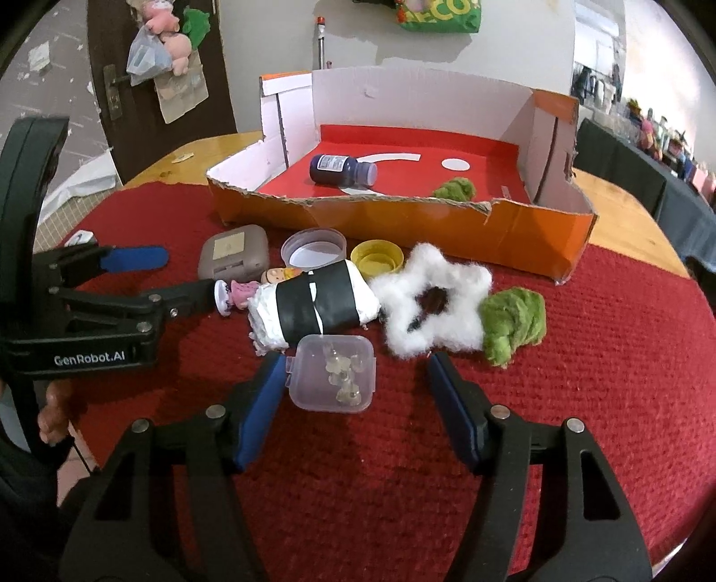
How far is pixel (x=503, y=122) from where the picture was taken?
About 0.247 m
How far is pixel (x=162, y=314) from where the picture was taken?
About 0.104 m
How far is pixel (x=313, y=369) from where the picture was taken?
About 0.112 m
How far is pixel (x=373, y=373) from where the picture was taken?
About 0.109 m
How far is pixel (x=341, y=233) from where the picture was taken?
About 0.182 m
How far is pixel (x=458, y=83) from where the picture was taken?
About 0.238 m
